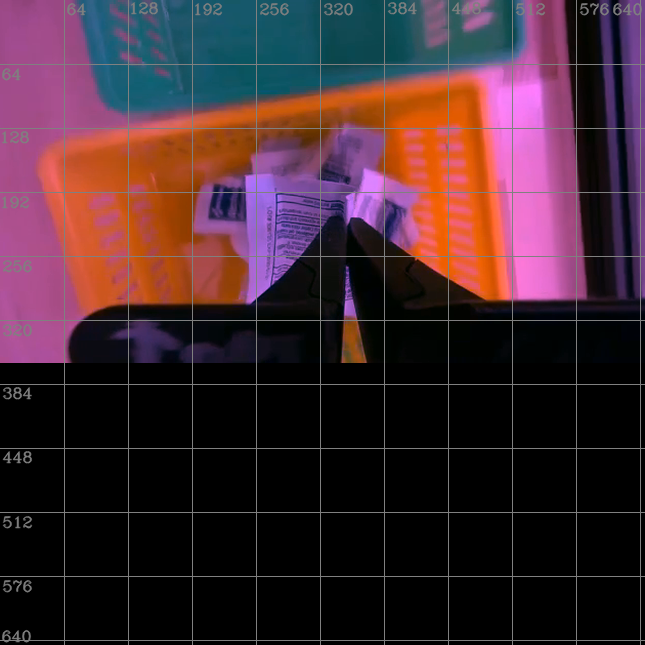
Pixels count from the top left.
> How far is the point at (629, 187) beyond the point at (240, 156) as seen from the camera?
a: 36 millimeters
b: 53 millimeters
b
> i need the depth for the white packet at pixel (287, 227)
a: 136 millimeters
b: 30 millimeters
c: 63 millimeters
a
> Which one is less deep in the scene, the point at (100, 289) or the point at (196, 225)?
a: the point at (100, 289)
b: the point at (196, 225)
a
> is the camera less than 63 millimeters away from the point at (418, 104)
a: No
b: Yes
a
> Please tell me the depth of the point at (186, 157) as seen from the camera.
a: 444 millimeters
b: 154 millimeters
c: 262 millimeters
b
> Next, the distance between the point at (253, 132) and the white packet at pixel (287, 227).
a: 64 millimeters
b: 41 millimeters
b
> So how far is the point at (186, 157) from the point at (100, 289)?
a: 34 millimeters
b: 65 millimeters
b
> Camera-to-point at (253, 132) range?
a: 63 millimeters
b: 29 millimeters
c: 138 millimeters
c
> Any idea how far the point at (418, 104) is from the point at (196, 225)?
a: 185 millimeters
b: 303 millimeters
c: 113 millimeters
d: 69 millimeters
c
